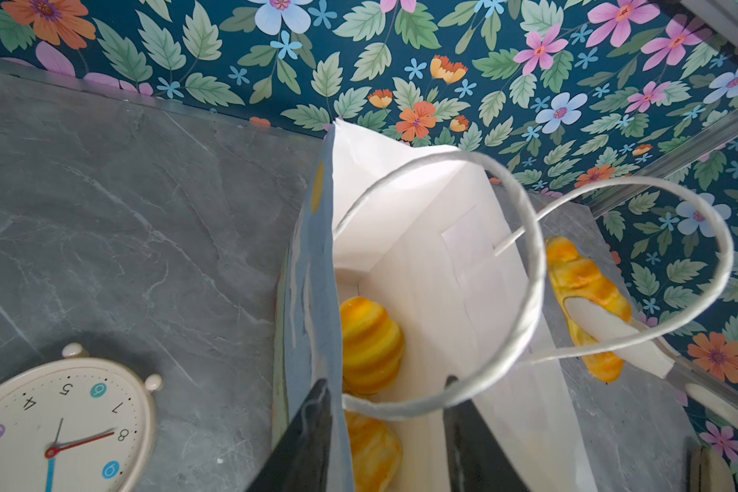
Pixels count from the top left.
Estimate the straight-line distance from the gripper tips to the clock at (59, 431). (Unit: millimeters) 313
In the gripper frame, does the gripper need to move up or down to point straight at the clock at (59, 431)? down
